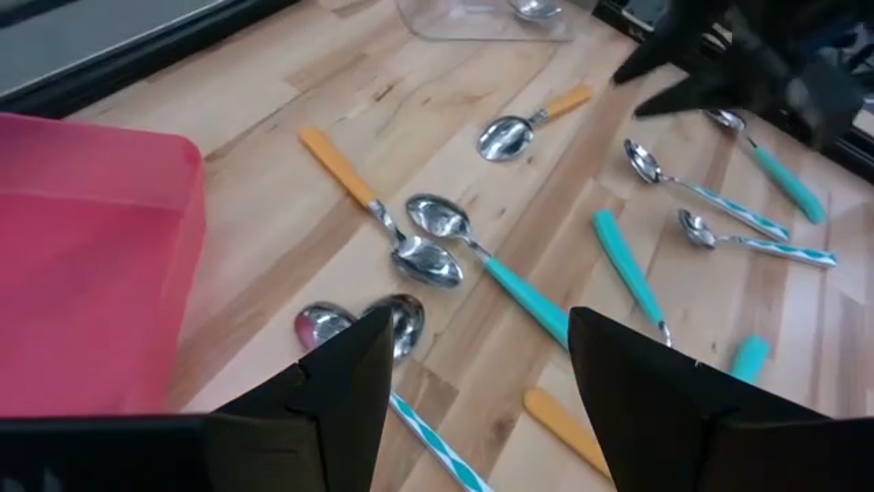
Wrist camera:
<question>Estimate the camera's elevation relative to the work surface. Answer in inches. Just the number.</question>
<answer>12</answer>
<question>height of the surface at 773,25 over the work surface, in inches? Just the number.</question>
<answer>8</answer>
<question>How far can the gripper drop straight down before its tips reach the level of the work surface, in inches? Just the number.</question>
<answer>8</answer>
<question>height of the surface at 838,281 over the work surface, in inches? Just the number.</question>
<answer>0</answer>
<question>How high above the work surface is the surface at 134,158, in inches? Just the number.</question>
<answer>2</answer>
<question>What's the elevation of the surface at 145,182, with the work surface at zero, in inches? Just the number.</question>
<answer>1</answer>
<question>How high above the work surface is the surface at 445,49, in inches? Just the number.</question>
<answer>0</answer>
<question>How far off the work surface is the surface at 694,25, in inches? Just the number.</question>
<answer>6</answer>
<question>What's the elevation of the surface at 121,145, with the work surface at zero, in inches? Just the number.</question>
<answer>2</answer>
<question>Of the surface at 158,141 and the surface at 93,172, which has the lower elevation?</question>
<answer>surface at 93,172</answer>
